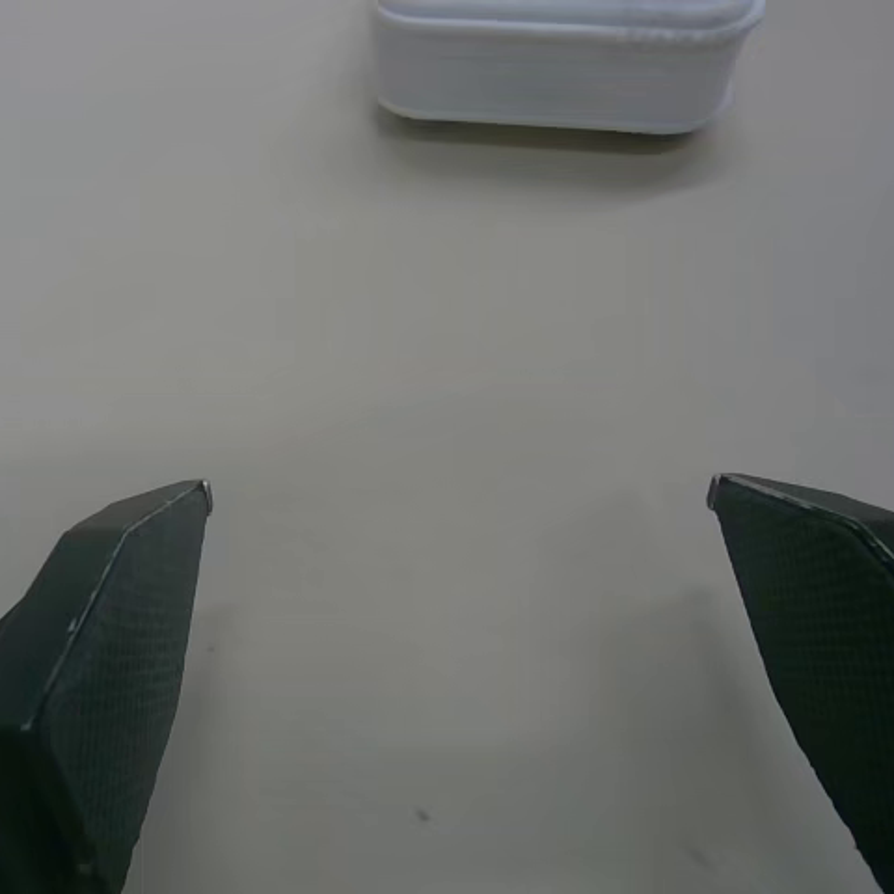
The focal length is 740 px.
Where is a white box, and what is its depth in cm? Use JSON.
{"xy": [565, 66], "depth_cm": 15.1}
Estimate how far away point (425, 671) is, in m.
0.105
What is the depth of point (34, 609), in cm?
6.4
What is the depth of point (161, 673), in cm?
7.8
